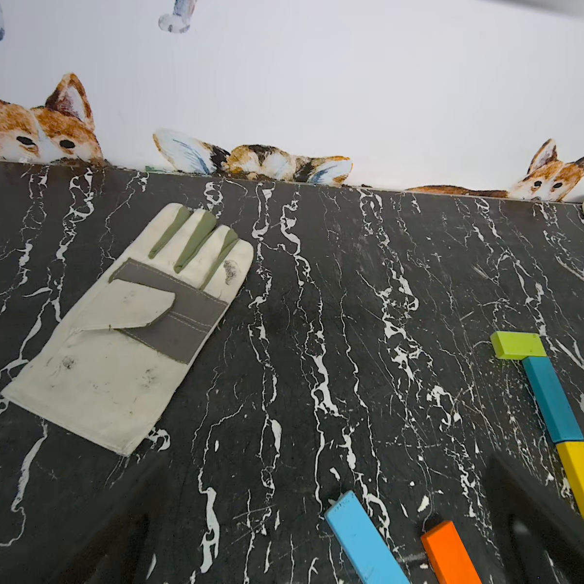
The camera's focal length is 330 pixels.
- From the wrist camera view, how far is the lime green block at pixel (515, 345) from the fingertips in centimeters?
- 38.4 cm.
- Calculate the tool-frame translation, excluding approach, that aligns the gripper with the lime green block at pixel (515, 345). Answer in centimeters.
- Right: 23.1 cm and down: 15.6 cm.
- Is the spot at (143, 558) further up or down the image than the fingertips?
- Down.
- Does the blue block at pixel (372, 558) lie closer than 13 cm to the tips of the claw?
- No.
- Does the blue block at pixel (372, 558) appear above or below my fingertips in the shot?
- Below.
